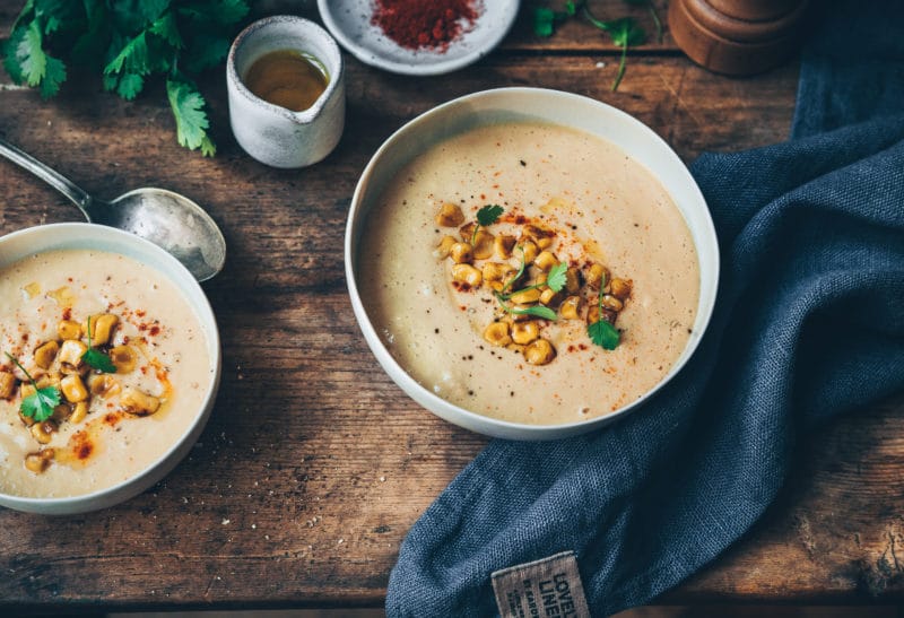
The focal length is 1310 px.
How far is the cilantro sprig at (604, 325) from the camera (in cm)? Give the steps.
Endpoints: (601, 278), (619, 344)
Real span ~ 3.1 cm
Span in the image = sqrt((619 - 601)**2 + (344 - 278)**2) = 68 px
Distance from the camera = focal length * real span / span in the image = 1310 * 3.1 / 68 = 59.7 cm
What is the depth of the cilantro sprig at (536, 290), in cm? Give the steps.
Endpoints: (495, 291), (564, 291)
Real span ~ 3.1 cm
Span in the image = 564 - 495 = 69 px
Distance from the camera = focal length * real span / span in the image = 1310 * 3.1 / 69 = 58.9 cm
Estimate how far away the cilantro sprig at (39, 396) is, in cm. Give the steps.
Endpoints: (7, 356), (61, 396)
Real span ~ 2.9 cm
Span in the image = sqrt((61 - 7)**2 + (396 - 356)**2) = 67 px
Distance from the camera = focal length * real span / span in the image = 1310 * 2.9 / 67 = 56.7 cm
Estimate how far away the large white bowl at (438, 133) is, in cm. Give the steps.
Endpoints: (344, 264), (720, 264)
Real span ~ 17.9 cm
Span in the image = 720 - 344 = 376 px
Distance from the camera = focal length * real span / span in the image = 1310 * 17.9 / 376 = 62.4 cm
